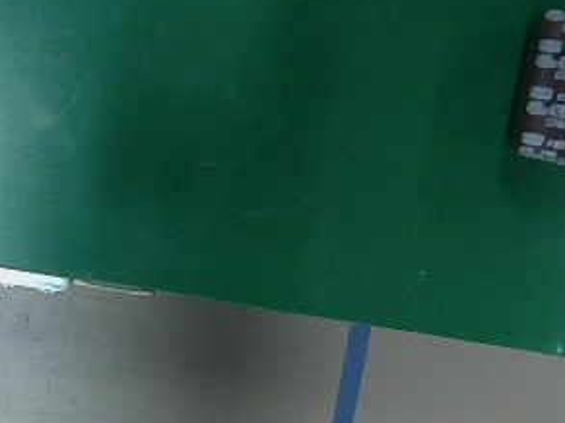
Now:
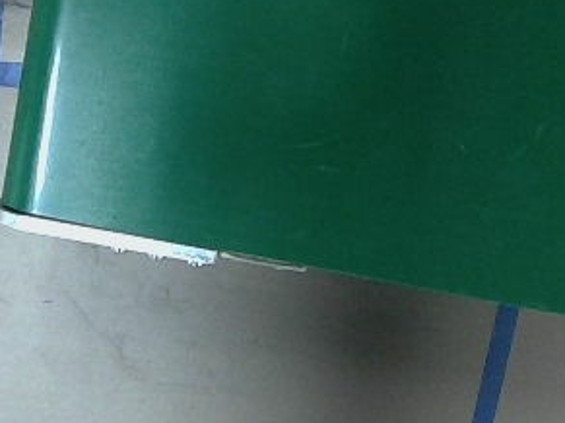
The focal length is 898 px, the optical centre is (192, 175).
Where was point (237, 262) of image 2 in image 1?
[91, 289]
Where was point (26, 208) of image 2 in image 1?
out of view
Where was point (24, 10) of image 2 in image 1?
out of view
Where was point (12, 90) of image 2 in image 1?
out of view
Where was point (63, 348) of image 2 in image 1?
out of view
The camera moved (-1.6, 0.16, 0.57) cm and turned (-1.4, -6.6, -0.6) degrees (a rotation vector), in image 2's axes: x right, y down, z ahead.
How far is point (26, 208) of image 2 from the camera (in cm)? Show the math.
Same point in image 1: out of view, so can't triangulate
Estimated depth ≈ 31.7 cm
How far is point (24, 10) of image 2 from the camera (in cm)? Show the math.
Same point in image 1: out of view, so can't triangulate
Estimated depth ≈ 37.5 cm
